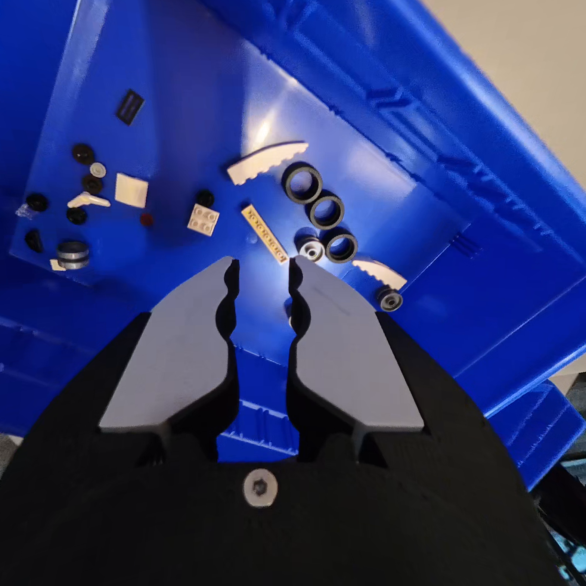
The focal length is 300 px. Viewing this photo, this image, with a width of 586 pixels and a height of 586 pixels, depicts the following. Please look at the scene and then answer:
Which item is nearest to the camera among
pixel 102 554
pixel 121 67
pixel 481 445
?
pixel 102 554

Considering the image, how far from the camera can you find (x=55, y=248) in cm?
18.3

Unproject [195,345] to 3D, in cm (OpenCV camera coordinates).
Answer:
(-2.7, 1.4, 8.1)

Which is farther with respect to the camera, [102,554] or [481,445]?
[481,445]

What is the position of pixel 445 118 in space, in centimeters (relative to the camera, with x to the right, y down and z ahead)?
(5.2, -6.1, 10.8)

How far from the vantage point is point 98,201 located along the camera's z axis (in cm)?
16.8

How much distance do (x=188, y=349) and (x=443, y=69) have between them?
10.4 centimetres

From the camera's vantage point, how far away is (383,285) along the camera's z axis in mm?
243

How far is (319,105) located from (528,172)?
4.28 inches

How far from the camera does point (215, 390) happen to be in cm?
7.0

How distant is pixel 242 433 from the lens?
0.205 metres

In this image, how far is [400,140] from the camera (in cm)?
15.0

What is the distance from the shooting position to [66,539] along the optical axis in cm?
4.3

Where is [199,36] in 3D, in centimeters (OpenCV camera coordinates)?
(-4.7, -12.7, 13.9)

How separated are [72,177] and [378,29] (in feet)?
0.568

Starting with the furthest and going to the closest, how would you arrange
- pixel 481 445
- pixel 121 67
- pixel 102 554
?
pixel 121 67 → pixel 481 445 → pixel 102 554

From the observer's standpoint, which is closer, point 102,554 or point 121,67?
point 102,554

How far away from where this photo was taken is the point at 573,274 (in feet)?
0.557

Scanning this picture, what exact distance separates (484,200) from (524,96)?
84 mm

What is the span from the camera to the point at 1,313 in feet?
0.506

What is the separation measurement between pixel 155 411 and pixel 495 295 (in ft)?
0.668

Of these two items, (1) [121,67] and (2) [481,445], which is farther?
(1) [121,67]

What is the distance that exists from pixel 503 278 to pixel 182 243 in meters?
0.204
